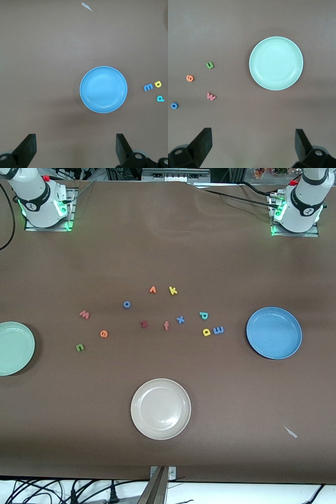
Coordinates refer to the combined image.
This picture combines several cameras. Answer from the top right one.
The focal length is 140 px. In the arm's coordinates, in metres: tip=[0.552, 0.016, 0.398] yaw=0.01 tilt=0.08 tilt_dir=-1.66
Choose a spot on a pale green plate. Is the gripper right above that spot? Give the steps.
Pale green plate: at (275, 63)
Going straight down, the gripper lands at: (261, 76)
Error right in the picture ≈ 0.056 m
Error up in the picture ≈ 0.047 m
Picture right, in the arm's axes = (cos(yaw), sin(yaw)) = (cos(0.01), sin(0.01)) = (1.000, 0.010)
Picture up, in the arm's axes = (-sin(yaw), cos(yaw)) = (-0.010, 1.000)
Move = error right * picture right + error up * picture up = 0.056 * (1.000, 0.010) + 0.047 * (-0.010, 1.000) = (0.056, 0.048) m
Goal = tip + move = (0.552, 0.016) + (0.056, 0.048) = (0.608, 0.064) m
Distance to move = sqrt(0.056^2 + 0.048^2) = 0.074 m
Lined up (within 0.02 m)? 0.074 >= 0.02, so no
